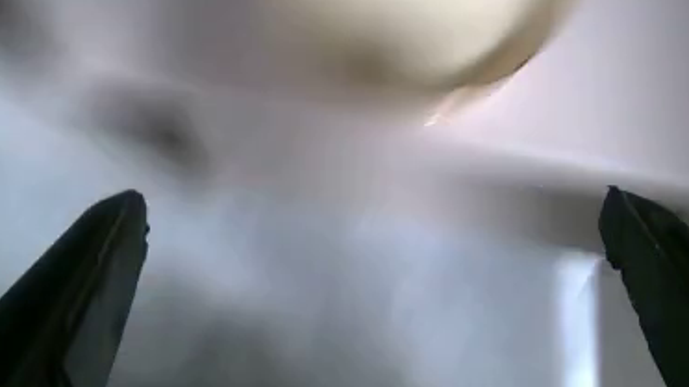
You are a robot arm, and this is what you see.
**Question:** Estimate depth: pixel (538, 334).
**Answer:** About 26.4 inches.

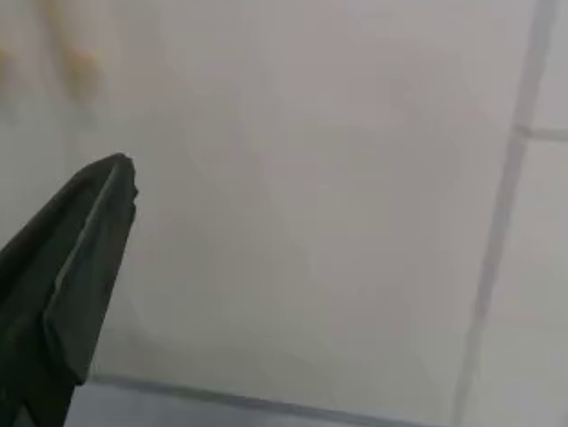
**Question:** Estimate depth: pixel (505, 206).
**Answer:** About 22.7 inches.

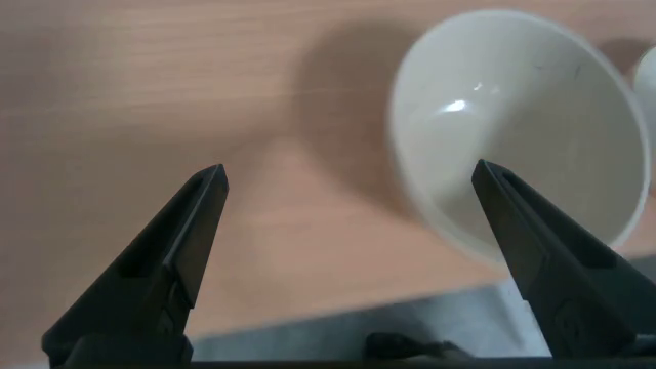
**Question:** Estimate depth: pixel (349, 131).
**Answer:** About 10.1 inches.

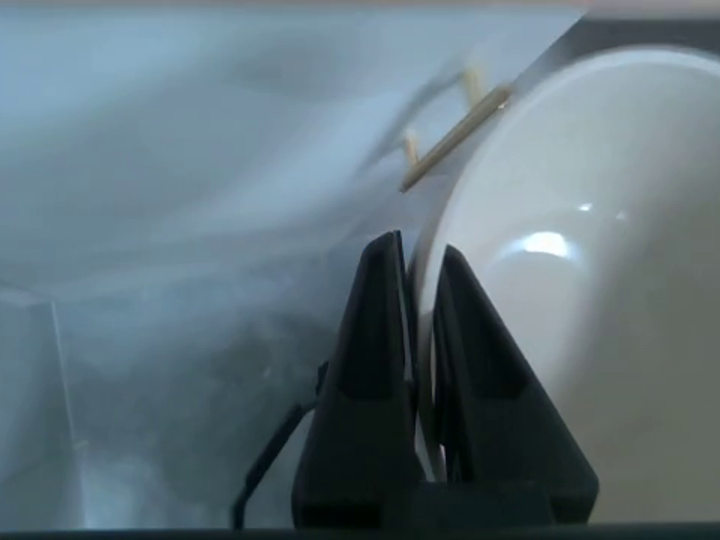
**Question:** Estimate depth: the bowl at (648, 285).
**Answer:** About 6.8 inches.

